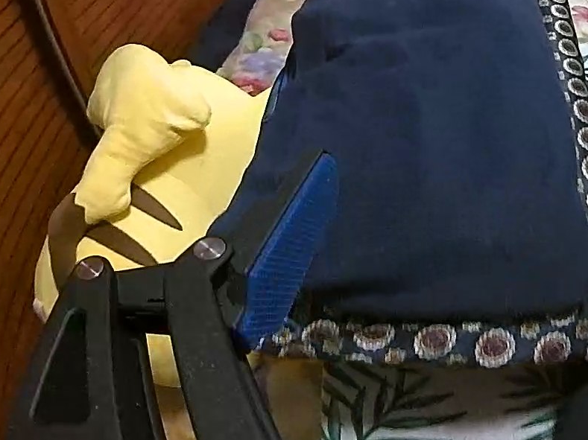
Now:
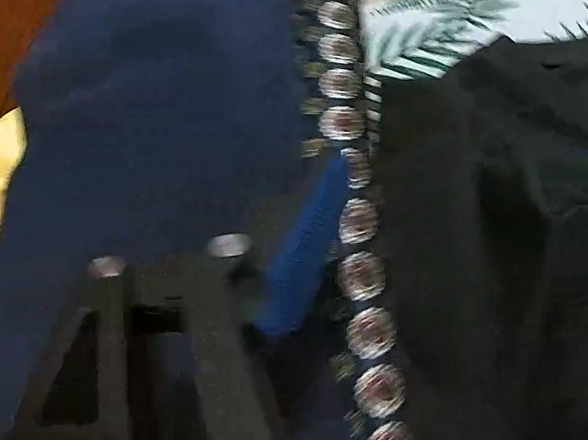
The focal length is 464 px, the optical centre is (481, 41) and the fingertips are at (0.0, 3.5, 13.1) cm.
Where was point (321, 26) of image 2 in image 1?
[558, 33]
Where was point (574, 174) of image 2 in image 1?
out of view
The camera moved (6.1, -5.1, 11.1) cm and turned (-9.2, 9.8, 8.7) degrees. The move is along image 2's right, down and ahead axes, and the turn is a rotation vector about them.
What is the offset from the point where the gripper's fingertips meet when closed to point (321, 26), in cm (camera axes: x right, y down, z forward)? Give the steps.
In image 1: (558, 33)
Lens distortion: small
With the camera's turn undone = (558, 33) rotated by (9.2, -9.8, -8.7) degrees = (471, -47)
Disparity in x = 471 - 321 = 150 px
Pixels from centre = 471 - 481 = -10 px
Depth = (focal length × move right - pixels from centre × move ahead) / disparity = (464 × 6.1 - (-10) × 11.1) / 150 = (2830.4 - (-111)) / 150 = 2941.4 / 150 = 19.6 cm
Right of the camera ≈ -7.1 cm
Down from the camera ≈ -0.7 cm
From the fingertips = (right, down, depth) - fingertips = (-7.1, -0.7, 19.6) - (0.0, 3.5, 13.1) = (-7.1, -4.2, 6.5) cm
Would the fingertips close on that exact spot? no
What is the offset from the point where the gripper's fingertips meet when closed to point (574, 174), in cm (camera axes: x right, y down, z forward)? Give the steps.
In image 1: out of view, so can't triangulate
Depth by eye ≈ 20.4 cm
Right of the camera ≈ 4.3 cm
Down from the camera ≈ 6.1 cm
From the fingertips = (right, down, depth) - fingertips = (4.3, 6.1, 20.4) - (0.0, 3.5, 13.1) = (4.3, 2.6, 7.3) cm
Would the fingertips close on that exact spot? no
